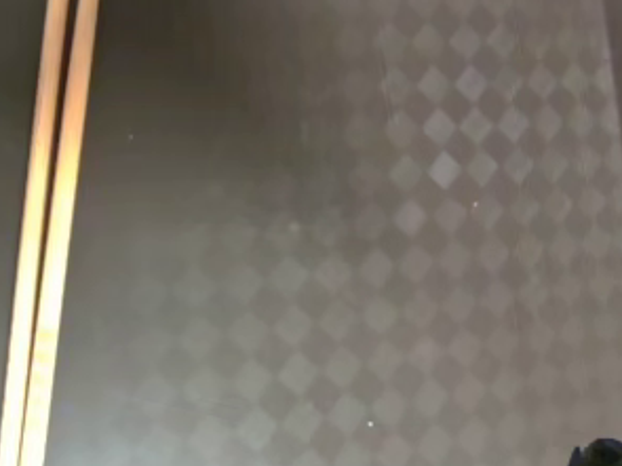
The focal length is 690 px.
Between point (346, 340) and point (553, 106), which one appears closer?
point (346, 340)

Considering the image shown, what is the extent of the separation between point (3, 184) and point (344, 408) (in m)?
0.15

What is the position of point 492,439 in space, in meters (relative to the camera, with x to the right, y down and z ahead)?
(0.071, 0.082, 0.279)

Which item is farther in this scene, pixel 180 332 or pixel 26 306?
pixel 180 332

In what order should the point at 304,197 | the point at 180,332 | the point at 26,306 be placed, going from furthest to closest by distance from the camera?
1. the point at 304,197
2. the point at 180,332
3. the point at 26,306

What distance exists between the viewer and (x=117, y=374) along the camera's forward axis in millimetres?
228

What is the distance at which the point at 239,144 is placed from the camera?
9.91 inches

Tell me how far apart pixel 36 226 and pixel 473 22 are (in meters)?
0.19

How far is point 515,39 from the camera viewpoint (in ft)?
0.99

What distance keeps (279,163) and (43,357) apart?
10.8cm

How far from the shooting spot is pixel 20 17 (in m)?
0.23

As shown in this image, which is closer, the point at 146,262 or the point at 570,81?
the point at 146,262

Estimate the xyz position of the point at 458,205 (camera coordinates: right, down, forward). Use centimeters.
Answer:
(5.8, -1.1, 28.3)

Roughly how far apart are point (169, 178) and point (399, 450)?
134mm

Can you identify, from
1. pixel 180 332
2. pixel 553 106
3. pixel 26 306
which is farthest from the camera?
pixel 553 106

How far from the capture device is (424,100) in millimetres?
282

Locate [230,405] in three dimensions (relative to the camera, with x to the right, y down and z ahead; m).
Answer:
(-0.029, 0.062, 0.242)

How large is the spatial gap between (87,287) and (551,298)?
188 mm

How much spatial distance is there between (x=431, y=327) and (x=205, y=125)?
117 mm

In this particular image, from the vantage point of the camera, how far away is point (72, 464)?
0.22 meters

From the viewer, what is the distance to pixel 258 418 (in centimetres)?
24.5

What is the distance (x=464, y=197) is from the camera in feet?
0.93

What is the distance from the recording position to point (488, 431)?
0.915 ft
